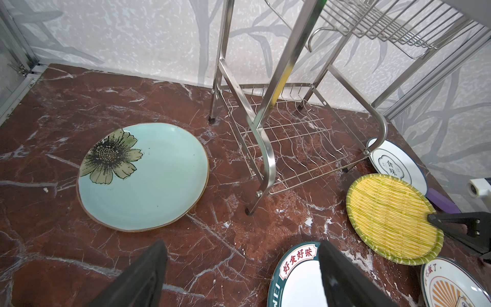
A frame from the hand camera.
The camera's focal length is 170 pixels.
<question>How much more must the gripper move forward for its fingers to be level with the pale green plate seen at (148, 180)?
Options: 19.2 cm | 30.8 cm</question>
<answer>19.2 cm</answer>
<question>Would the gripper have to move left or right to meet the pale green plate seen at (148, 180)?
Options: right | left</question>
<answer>left</answer>
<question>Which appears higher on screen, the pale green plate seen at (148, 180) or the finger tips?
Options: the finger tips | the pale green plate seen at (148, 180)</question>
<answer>the pale green plate seen at (148, 180)</answer>
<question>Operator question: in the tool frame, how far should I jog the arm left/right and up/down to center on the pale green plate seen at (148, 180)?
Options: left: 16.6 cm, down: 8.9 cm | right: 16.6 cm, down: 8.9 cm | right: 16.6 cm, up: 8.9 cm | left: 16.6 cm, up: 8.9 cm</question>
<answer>left: 16.6 cm, down: 8.9 cm</answer>
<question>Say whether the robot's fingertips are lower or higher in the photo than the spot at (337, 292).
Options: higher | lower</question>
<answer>higher</answer>
